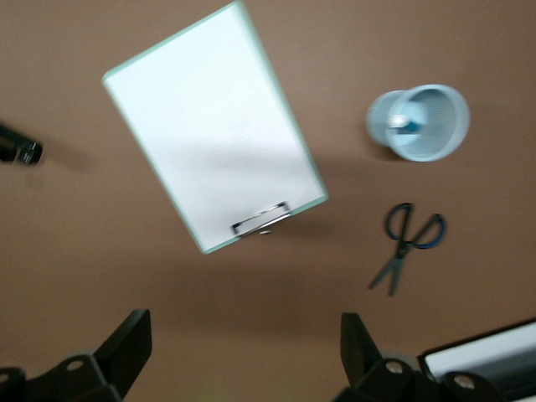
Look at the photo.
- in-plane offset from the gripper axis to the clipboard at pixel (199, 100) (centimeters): left by 8.9, up by 17.2
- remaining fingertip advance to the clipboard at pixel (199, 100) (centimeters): 33.0
